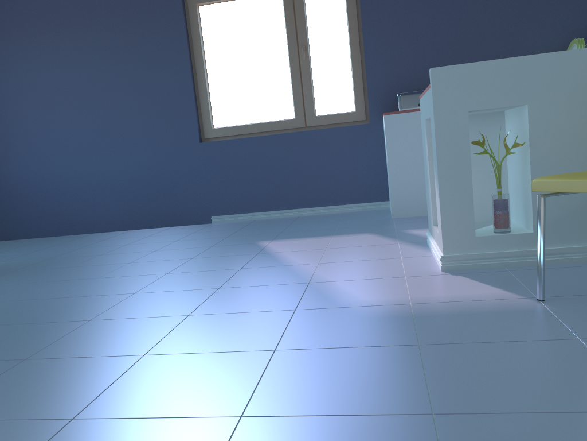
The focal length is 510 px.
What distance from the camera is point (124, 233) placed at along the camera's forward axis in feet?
14.5

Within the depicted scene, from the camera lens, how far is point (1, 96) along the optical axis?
467 centimetres

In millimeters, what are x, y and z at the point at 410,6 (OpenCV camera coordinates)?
(916, -1681, 3991)

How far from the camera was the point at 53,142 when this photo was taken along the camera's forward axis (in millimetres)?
4653

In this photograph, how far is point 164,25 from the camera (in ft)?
14.2

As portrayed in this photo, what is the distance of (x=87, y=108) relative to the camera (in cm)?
455

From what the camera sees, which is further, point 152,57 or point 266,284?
point 152,57

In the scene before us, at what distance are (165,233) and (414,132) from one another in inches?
83.6

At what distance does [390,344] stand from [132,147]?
3.73m

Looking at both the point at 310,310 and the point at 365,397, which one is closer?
the point at 365,397

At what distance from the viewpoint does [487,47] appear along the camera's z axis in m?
3.94

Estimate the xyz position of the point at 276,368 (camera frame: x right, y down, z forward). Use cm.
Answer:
(-4, 37, 128)

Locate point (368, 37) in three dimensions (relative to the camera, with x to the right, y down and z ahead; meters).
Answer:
(0.60, -1.46, 4.07)

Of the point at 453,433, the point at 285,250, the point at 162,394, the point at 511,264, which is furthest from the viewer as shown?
the point at 285,250

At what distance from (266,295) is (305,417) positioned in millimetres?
955

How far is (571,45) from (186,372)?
3.78 meters

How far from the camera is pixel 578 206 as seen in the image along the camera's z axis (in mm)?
1945

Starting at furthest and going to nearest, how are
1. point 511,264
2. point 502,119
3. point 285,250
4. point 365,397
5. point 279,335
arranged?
point 285,250 > point 502,119 > point 511,264 > point 279,335 > point 365,397

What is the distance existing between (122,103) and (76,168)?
76 cm

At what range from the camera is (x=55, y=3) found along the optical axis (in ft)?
14.6

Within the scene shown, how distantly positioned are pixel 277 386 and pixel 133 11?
4075mm

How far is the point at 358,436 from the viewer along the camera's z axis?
3.09ft

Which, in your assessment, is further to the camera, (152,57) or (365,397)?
(152,57)
